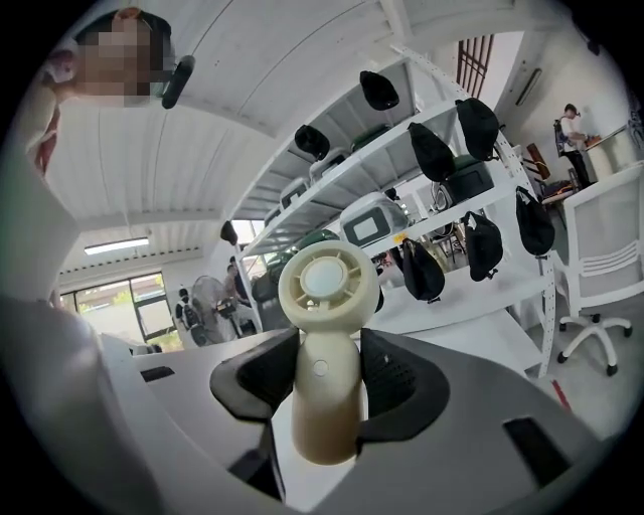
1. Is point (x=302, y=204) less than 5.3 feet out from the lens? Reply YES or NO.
YES
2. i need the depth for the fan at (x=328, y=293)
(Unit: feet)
0.3
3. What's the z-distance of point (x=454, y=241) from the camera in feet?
7.8
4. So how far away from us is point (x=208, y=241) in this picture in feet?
10.9
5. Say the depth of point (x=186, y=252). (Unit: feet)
10.8
